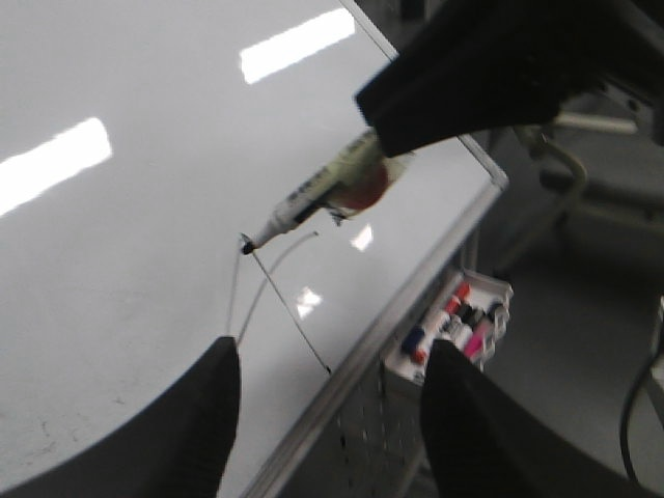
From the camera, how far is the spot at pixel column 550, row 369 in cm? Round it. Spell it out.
One hundred forty-one centimetres
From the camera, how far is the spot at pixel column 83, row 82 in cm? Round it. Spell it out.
Thirty-six centimetres
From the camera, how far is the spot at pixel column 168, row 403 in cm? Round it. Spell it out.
Eight centimetres
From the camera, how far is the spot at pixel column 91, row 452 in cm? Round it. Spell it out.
Seven centimetres
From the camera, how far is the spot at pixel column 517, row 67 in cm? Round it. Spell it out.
Twenty centimetres
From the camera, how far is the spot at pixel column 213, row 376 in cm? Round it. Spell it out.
Nine centimetres
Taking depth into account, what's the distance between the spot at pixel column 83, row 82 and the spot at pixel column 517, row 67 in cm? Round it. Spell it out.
Thirty centimetres
